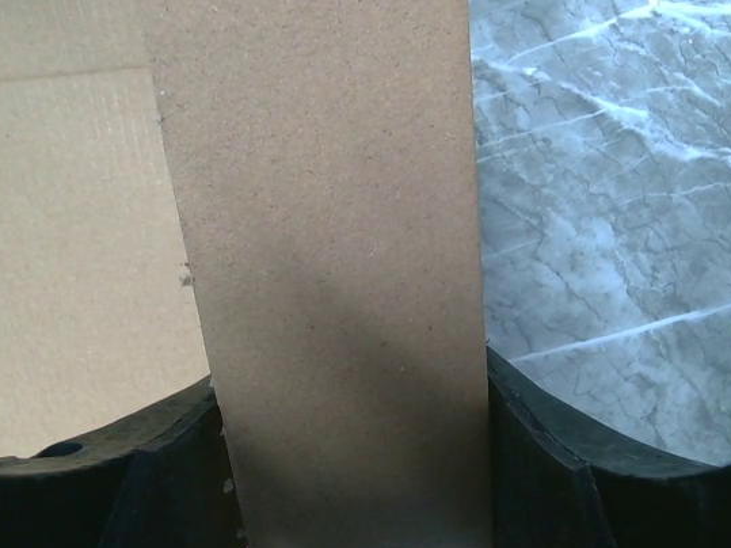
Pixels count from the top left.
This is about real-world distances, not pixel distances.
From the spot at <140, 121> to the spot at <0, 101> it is 1.8in.
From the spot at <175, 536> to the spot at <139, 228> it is 5.1in.
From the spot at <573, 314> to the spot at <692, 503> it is 6.2in.
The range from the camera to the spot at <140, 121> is 7.1in.
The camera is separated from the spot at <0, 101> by 7.1in.
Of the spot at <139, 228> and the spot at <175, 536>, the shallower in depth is the spot at <175, 536>.
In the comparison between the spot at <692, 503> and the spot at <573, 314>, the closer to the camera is the spot at <692, 503>.
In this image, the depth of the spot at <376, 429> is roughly 3.9in.
